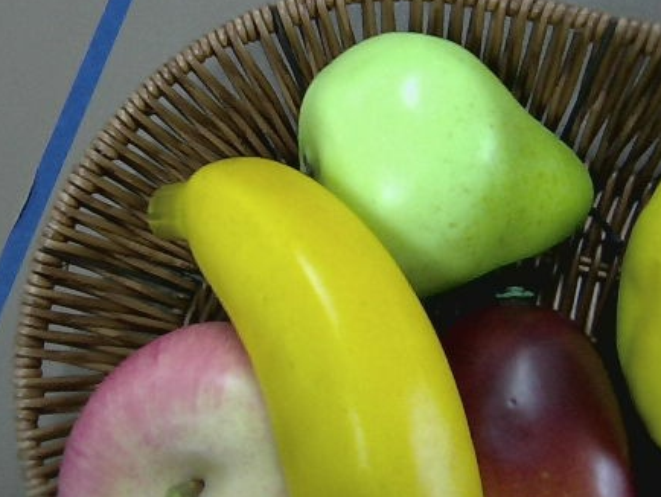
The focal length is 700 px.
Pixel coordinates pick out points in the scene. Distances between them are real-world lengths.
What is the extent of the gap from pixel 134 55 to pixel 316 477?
0.628ft

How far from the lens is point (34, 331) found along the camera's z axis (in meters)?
0.225

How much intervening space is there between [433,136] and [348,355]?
64 mm

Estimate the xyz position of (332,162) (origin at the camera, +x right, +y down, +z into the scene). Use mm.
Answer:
(1, -23, 187)

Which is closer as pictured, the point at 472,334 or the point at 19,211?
the point at 472,334

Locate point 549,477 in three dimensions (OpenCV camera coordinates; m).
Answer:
(0.053, 0.055, 0.174)

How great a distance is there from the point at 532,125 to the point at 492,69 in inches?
1.33

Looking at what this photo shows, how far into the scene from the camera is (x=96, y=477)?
17.8 centimetres

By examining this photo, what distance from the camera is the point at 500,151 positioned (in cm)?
18.5

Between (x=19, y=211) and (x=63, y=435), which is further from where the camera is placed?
(x=19, y=211)

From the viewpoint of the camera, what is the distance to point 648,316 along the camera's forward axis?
7.75 inches

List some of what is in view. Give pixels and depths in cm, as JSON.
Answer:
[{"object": "wicker basket", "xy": [128, 269], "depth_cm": 24.2}, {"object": "green pear", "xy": [430, 163], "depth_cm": 18.0}]

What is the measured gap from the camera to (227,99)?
0.236m

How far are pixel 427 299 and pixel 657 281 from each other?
0.210 ft

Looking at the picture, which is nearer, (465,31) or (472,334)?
(472,334)

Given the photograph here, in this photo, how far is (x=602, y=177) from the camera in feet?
0.763

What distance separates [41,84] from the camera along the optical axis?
281mm

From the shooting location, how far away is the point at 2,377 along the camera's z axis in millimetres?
270
